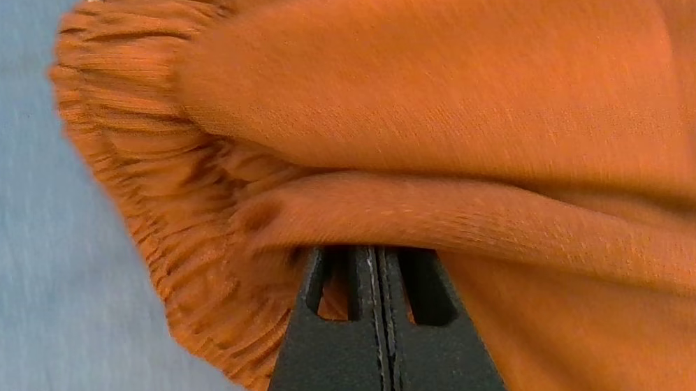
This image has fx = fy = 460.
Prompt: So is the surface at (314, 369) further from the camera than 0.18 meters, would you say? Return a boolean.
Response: false

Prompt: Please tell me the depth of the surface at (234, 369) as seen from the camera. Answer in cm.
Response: 13 centimeters

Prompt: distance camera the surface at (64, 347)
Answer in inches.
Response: 6 inches

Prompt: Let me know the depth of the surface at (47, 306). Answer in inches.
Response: 6 inches

